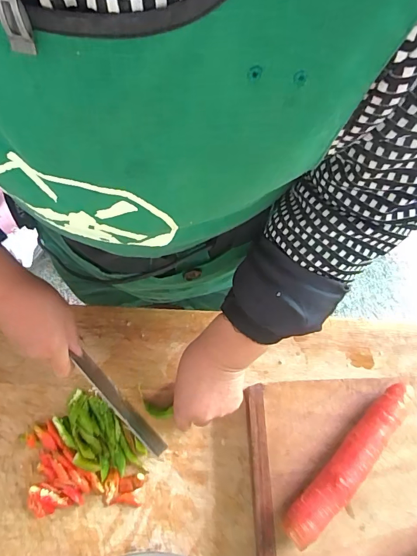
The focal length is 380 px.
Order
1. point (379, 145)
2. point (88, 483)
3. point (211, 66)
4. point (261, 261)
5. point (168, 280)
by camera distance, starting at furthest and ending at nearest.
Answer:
point (88, 483) > point (168, 280) > point (261, 261) > point (379, 145) > point (211, 66)

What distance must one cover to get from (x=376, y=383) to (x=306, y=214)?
258mm

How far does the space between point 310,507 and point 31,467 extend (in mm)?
311

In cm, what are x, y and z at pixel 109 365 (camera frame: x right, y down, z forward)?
(-12.5, 10.9, 48.1)

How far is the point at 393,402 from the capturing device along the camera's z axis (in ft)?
1.379

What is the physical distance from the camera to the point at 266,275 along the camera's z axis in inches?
13.03

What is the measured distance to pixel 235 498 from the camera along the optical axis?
444 millimetres

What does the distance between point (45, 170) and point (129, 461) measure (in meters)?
0.370

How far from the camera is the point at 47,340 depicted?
1.235ft

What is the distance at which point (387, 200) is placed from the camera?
10.21 inches

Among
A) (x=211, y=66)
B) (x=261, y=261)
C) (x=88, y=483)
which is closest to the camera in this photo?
(x=211, y=66)

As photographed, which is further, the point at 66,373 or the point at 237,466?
the point at 237,466

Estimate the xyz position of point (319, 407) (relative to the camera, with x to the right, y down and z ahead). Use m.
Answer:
(0.125, 0.147, 0.446)

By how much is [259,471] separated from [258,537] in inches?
2.43

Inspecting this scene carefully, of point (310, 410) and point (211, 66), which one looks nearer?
point (211, 66)

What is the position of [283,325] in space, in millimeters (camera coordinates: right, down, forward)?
(64, 40, 332)

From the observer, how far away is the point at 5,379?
0.470 metres

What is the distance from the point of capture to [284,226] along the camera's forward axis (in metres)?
0.322

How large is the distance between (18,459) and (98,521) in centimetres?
11.6

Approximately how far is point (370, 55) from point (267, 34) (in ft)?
0.125

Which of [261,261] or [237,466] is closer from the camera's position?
[261,261]

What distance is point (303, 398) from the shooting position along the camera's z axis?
1.465ft

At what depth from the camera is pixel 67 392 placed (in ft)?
1.535
